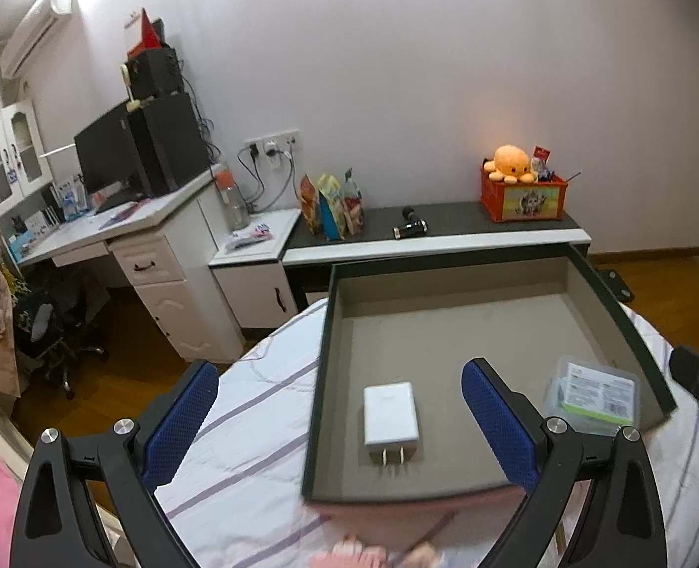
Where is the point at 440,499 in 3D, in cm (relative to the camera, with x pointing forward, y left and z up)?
(13.6, -5.3, -12.2)

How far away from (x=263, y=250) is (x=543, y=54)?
1407 mm

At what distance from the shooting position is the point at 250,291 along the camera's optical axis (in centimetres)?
115.2

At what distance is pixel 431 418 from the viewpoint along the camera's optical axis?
0.225 metres

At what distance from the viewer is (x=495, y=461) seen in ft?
0.601

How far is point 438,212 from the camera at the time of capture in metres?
1.182

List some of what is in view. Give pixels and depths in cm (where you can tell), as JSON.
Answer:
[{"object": "dark-rimmed tray", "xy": [603, 292]}, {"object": "white desk", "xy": [145, 244], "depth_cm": 85.9}, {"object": "white plug charger", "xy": [390, 415], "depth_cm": 21.1}, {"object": "striped bedsheet", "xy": [255, 423], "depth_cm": 24.5}]

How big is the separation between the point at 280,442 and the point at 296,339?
12.2 centimetres

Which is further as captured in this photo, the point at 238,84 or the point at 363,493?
the point at 238,84

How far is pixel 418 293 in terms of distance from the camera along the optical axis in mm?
330

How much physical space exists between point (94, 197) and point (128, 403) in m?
1.206

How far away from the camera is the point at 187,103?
954mm

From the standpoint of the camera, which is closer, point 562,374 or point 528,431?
point 528,431

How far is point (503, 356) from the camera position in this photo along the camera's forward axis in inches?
10.12

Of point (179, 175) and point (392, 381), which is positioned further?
point (179, 175)

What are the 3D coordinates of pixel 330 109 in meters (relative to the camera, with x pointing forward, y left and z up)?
(1.060, 0.070, 0.683)

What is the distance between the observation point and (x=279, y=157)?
118.5 centimetres

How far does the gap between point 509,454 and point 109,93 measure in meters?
1.874
